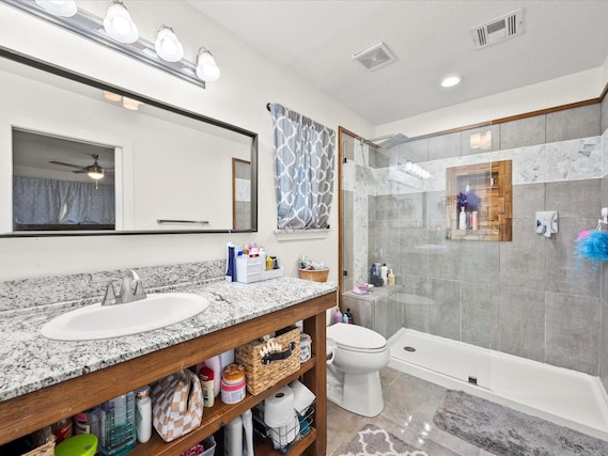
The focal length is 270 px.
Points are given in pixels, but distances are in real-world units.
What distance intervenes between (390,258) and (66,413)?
8.80 feet

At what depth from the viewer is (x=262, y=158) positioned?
5.94 feet

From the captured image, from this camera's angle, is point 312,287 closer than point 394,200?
Yes

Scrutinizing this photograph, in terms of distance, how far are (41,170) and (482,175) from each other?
299cm

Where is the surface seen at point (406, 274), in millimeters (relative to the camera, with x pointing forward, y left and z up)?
(2785, -1063, -489)

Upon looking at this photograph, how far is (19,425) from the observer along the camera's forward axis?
0.56m

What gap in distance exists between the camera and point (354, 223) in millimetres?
2708

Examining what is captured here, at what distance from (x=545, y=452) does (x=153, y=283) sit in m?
2.27

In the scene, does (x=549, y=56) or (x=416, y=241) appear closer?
(x=549, y=56)

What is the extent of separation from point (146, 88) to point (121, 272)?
0.88 m

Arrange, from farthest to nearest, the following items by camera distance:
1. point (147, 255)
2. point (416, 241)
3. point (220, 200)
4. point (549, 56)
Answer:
1. point (416, 241)
2. point (549, 56)
3. point (220, 200)
4. point (147, 255)

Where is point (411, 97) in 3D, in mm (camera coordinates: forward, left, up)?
(2446, -982, 1186)

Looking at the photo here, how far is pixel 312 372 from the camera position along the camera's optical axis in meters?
1.42

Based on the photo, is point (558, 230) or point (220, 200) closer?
point (220, 200)

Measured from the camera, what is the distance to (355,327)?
213cm

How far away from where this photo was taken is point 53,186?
1.04 meters

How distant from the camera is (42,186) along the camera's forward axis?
1009mm

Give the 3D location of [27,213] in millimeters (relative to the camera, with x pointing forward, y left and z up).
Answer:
(978, 1011, 54)

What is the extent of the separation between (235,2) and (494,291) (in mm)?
2904

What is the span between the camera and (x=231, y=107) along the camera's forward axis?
1.64 meters

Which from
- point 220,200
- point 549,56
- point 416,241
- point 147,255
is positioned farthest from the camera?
point 416,241

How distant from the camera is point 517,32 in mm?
1628

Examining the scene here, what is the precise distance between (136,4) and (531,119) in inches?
114
